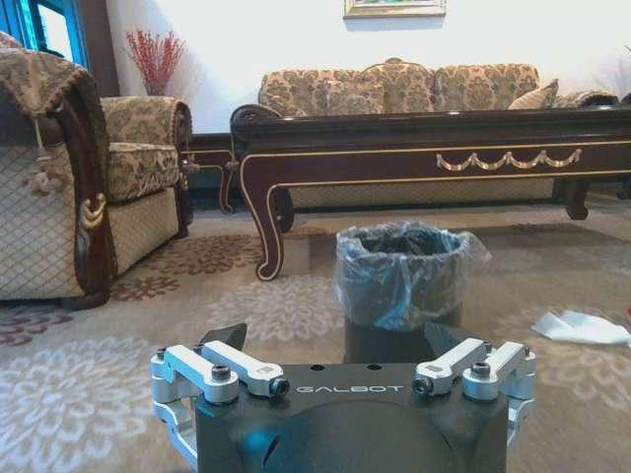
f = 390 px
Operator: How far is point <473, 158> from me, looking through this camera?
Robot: 1.2 m
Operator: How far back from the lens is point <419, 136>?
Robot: 1.2 m
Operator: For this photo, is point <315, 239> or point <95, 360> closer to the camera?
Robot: point <95, 360>
